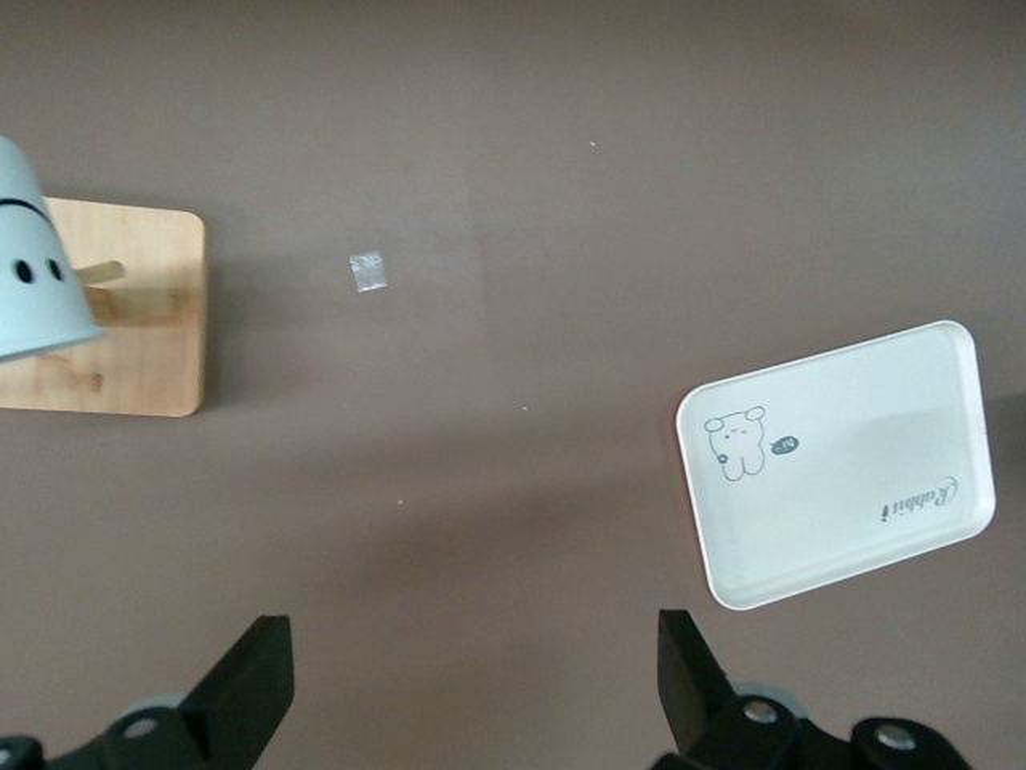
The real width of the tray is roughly 21.9 cm.
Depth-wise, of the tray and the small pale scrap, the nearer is the small pale scrap.
